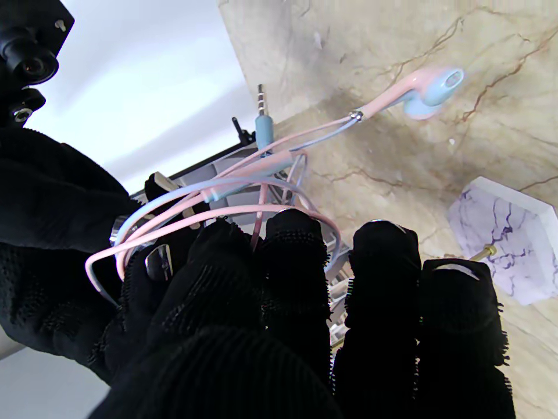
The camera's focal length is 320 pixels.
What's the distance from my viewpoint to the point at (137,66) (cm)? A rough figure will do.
The depth is 138 centimetres.
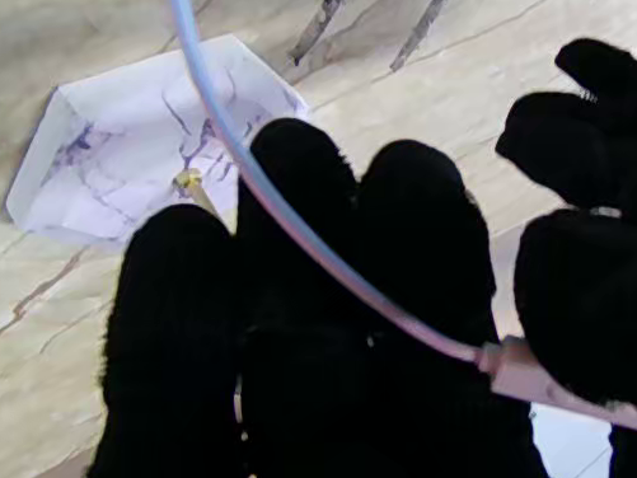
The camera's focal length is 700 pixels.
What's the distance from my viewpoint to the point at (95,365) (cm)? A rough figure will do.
The depth is 39 centimetres.
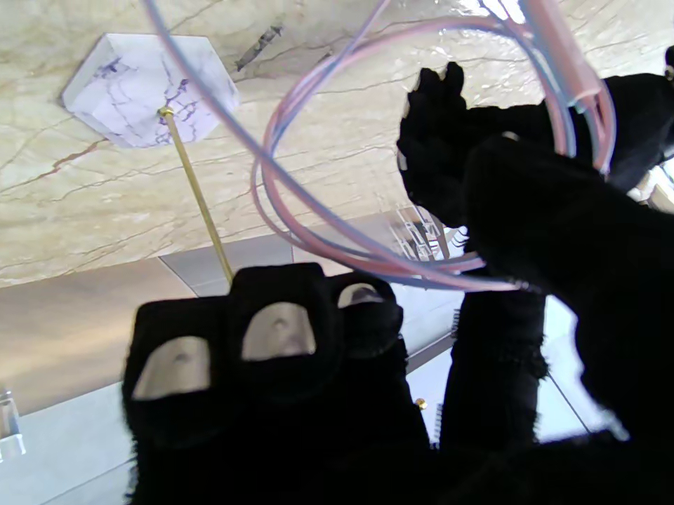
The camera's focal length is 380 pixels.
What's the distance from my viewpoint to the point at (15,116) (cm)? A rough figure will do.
The depth is 23 centimetres.
